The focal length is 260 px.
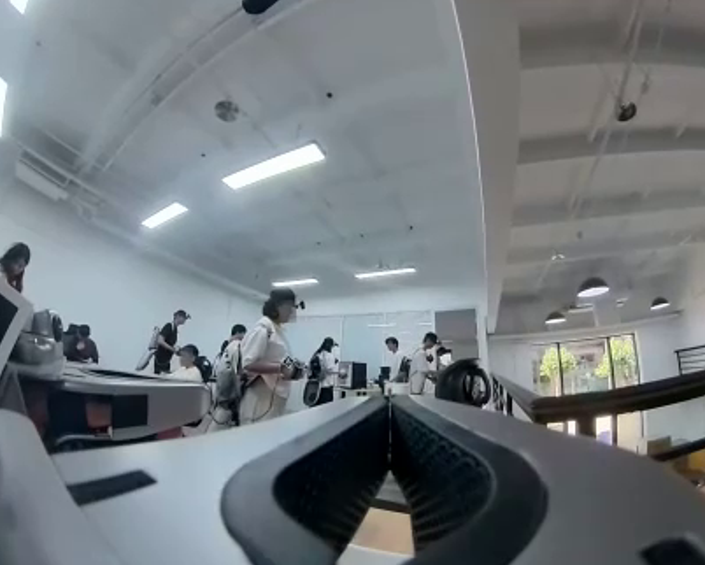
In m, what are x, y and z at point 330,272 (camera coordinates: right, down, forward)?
(-0.570, -0.247, 6.863)

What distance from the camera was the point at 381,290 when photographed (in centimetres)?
623.4

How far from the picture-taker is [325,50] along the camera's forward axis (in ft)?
6.546

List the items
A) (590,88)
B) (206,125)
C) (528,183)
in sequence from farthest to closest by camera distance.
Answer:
(528,183) > (206,125) > (590,88)

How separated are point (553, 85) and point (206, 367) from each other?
5134 millimetres

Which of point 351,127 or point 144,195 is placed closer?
point 351,127

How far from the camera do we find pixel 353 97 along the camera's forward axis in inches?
98.55

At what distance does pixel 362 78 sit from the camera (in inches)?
89.31

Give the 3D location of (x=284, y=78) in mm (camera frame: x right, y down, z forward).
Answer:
(-755, -2088, 2296)

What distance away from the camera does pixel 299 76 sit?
2279mm

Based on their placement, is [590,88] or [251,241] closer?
[590,88]

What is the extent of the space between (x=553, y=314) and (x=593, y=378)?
188.1cm

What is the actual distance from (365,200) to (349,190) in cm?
35.8

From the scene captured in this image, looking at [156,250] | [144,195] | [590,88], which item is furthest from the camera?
[156,250]

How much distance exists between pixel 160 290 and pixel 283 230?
2964mm

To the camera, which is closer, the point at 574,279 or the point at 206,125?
the point at 206,125

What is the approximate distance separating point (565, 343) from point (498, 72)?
6713 millimetres

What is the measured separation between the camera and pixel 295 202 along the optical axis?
14.525ft

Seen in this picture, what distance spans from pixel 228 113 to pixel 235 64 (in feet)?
2.934

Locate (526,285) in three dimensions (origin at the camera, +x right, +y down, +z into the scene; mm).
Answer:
(4287, 110, 5701)

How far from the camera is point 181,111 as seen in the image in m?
2.653

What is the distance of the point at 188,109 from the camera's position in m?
2.638

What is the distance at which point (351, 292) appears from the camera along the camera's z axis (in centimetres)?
651.7
